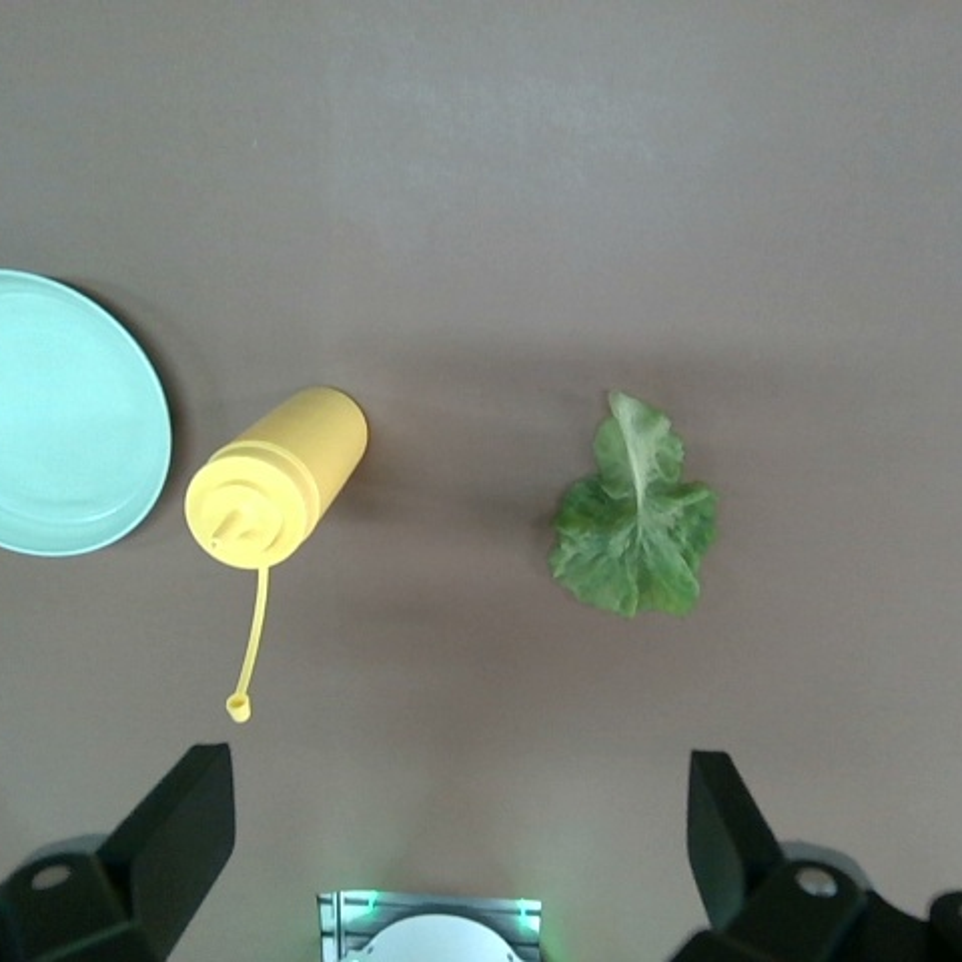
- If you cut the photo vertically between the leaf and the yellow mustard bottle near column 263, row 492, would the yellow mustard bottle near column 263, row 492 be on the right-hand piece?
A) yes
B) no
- B
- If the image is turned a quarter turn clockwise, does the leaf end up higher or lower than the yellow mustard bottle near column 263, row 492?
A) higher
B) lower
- B
